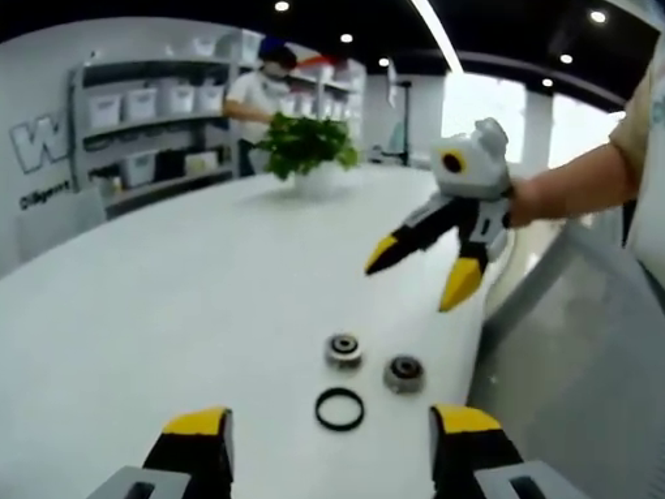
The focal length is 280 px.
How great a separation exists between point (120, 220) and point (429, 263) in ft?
3.329

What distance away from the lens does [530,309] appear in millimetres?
285

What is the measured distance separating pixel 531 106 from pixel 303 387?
5.934 meters

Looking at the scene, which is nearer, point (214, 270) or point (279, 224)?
point (214, 270)

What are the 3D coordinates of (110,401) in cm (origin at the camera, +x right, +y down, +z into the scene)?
(-24.0, 15.5, 19.1)

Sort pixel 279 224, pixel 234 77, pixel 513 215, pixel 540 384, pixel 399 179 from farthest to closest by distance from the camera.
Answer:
pixel 234 77
pixel 399 179
pixel 279 224
pixel 513 215
pixel 540 384

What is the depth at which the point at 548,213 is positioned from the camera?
0.270 m

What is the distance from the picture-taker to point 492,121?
221 millimetres

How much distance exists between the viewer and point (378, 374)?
0.867 feet

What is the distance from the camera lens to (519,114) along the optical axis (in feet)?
12.857

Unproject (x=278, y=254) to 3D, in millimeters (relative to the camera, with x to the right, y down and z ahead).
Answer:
(-103, 9, 525)

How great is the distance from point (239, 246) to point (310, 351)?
0.335 m

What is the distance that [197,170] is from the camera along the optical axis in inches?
90.23

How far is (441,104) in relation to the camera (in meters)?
4.660

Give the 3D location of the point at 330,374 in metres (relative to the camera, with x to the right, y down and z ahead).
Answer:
(-0.002, 0.128, 0.264)

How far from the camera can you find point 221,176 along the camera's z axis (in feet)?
9.221

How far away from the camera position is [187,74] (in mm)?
2076

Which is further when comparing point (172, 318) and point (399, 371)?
point (172, 318)

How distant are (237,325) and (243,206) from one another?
59.6 cm

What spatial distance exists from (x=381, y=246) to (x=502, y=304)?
0.686 ft

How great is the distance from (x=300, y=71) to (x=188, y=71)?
174.8cm

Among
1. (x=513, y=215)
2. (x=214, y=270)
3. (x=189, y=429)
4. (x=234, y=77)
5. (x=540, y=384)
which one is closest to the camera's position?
(x=189, y=429)

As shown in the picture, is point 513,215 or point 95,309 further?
point 95,309
